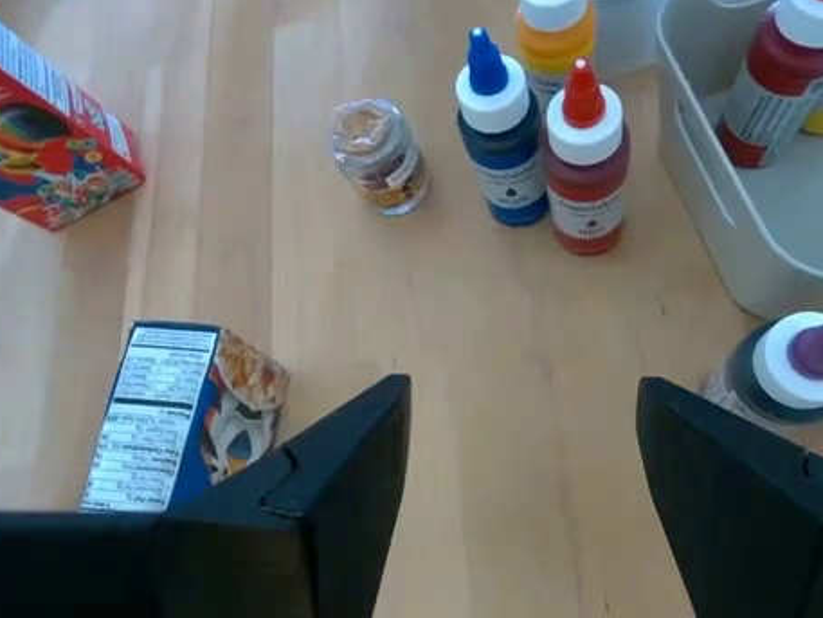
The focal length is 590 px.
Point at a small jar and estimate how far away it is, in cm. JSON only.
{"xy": [377, 152], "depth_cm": 27.5}
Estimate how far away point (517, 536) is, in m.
0.26
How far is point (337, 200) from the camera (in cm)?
33.3
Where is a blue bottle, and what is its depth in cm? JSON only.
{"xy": [501, 125], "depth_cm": 22.7}
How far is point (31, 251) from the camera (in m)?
0.36
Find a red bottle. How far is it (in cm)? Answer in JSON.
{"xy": [805, 35], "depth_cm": 21.0}
